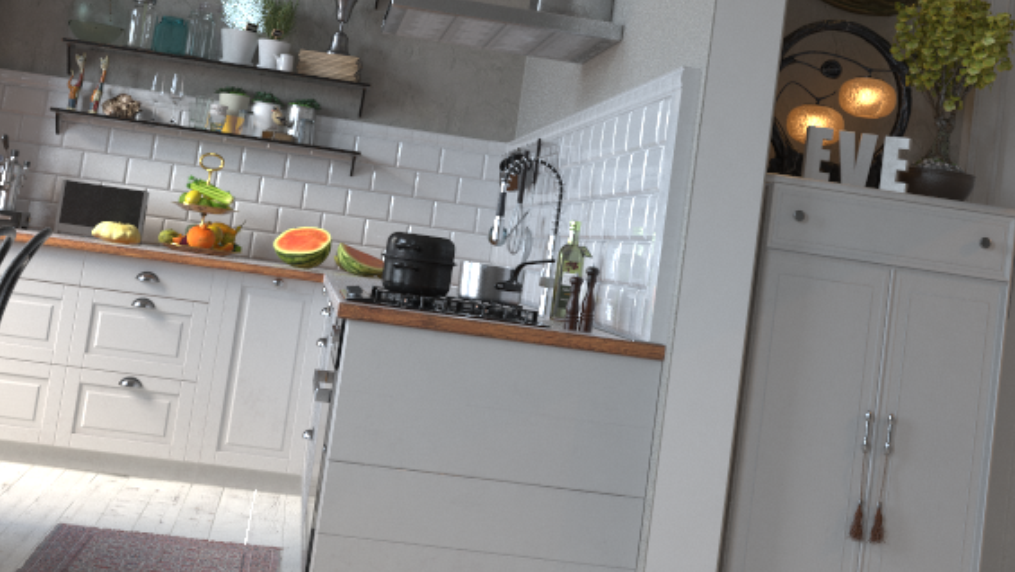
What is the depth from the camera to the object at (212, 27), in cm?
700.0
